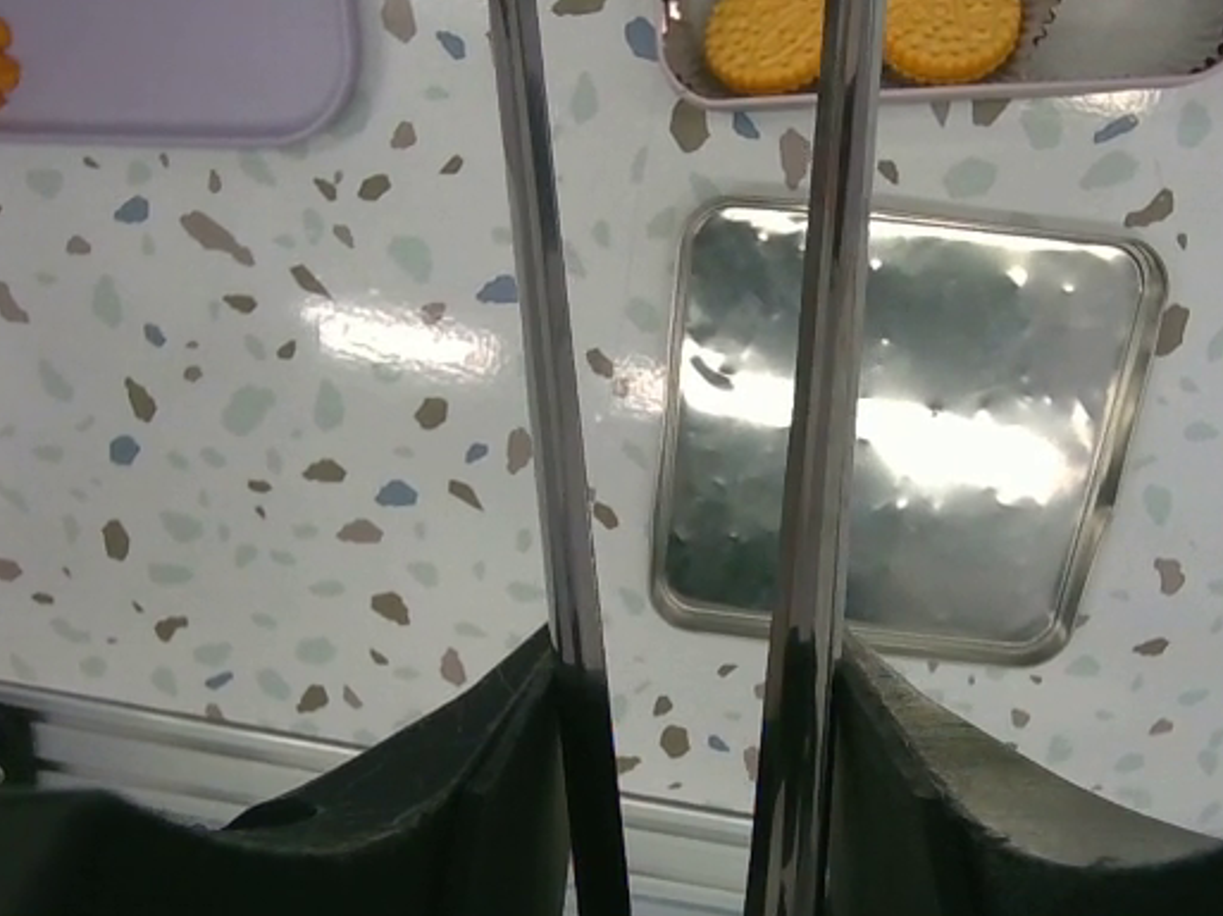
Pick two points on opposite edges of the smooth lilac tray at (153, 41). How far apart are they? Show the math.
Physical span ≈ 13.1 cm
Edges: (13, 42), (358, 42)
Span in pixels = 358 − 13 = 345 px
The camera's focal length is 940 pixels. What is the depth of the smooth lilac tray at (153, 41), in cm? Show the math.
Depth = focal length × physical span ÷ span in pixels = 940 × 13.1 ÷ 345 = 35.7 cm
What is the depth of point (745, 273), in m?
0.365
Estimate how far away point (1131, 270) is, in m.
0.359
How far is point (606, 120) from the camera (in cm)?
34.7
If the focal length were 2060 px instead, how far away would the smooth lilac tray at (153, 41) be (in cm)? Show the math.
Depth = focal length × physical span ÷ span in pixels = 2060 × 13.1 ÷ 345 = 78.2 cm
